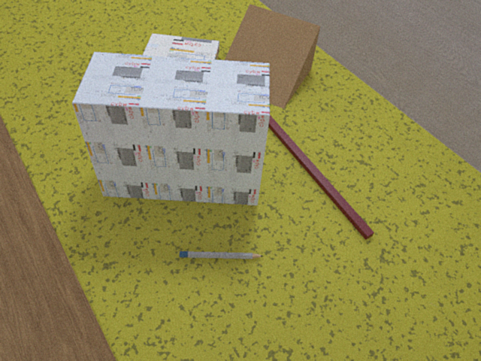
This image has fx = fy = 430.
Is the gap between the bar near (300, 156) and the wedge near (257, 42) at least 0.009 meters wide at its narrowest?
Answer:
yes
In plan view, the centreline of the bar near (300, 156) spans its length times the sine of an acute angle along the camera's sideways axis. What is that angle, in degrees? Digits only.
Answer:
34
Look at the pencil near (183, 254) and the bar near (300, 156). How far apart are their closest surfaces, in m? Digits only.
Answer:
0.131
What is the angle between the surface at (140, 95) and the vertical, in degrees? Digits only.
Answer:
90
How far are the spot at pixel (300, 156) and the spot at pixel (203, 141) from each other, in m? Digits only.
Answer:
0.194
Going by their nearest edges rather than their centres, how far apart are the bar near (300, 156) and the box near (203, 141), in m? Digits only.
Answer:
0.047
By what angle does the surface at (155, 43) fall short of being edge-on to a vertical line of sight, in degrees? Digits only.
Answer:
90
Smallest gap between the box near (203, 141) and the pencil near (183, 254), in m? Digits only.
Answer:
0.076
